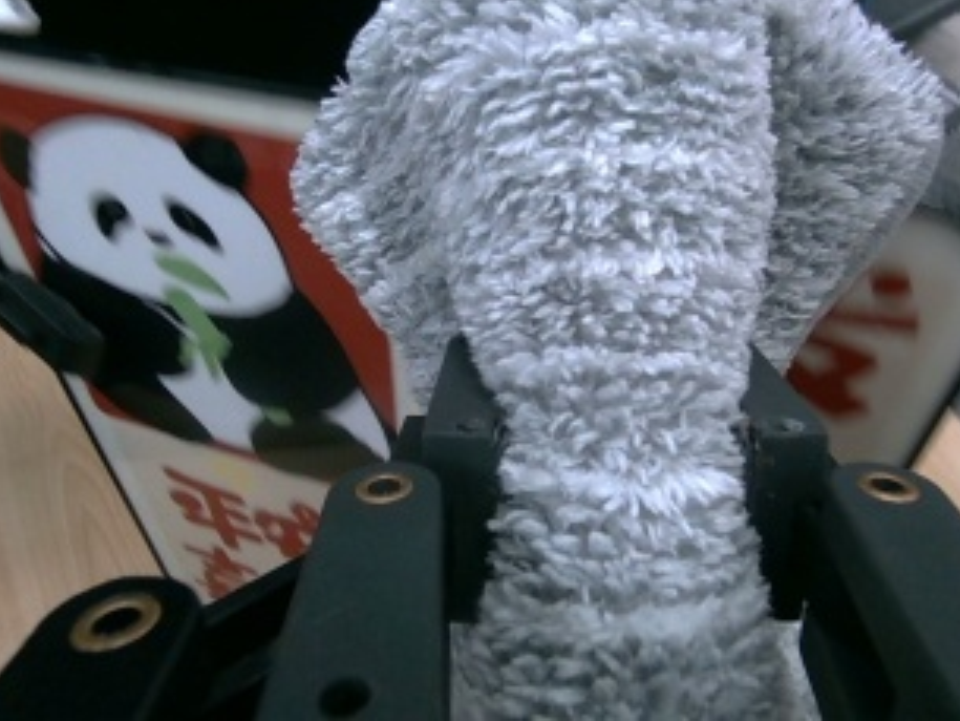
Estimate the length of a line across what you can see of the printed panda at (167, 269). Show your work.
Physical size ~ 13.3 cm
Edges: (86, 118), (269, 460)
Apparent size = sqrt((269 - 86)**2 + (460 - 118)**2) = 388 px
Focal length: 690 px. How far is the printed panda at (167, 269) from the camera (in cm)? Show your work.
Depth = focal length * physical size / apparent size = 690 * 13.3 / 388 = 23.7 cm
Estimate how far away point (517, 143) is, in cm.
8.0
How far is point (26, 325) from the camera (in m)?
0.240
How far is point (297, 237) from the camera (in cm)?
19.8
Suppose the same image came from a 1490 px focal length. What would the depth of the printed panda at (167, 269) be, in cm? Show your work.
Depth = focal length * physical size / apparent size = 1490 * 13.3 / 388 = 51.1 cm
